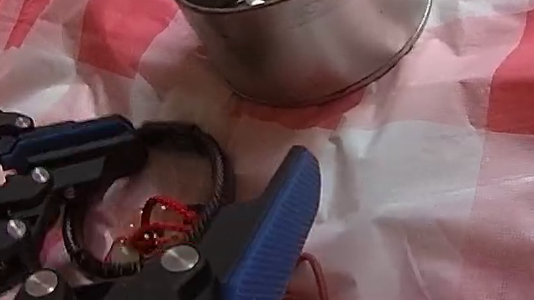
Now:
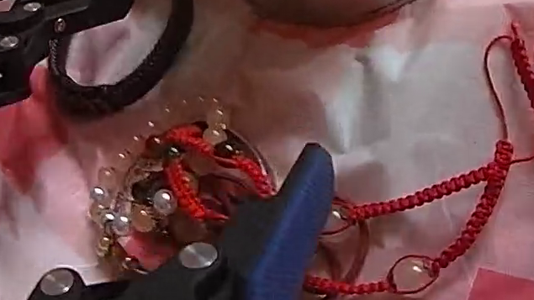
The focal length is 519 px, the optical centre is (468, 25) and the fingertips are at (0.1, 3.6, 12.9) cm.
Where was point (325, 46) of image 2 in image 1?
[299, 129]
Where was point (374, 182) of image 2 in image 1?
[349, 250]
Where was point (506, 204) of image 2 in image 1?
[475, 261]
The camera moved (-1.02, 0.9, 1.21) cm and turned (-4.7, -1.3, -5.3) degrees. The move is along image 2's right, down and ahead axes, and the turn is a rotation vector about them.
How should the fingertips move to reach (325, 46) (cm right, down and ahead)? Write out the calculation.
Same point in image 1: (299, 129)
Lens distortion: too large to triangulate
Depth ≈ 16.2 cm
Right of the camera = (x − centre x) × depth ÷ focal length = (325 − 468) × 16.2 ÷ 519 = -4.5 cm
Down from the camera = (y − centre y) × depth ÷ focal length = (46 − 25) × 16.2 ÷ 519 = 0.7 cm
Offset = (right, down, depth) − fingertips = (-4.5, 0.7, 16.2) − (0.1, 3.6, 12.9) = (-4.6, -2.9, 3.3) cm
Between the fingers? no
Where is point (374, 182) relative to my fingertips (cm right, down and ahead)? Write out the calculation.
Same point in image 1: (349, 250)
Lens distortion: too large to triangulate
Depth ≈ 13.1 cm
Right of the camera ≈ -2.5 cm
Down from the camera ≈ 4.2 cm
Offset = (right, down, depth) − fingertips = (-2.5, 4.2, 13.1) − (0.1, 3.6, 12.9) = (-2.6, 0.6, 0.2) cm
Between the fingers? maybe
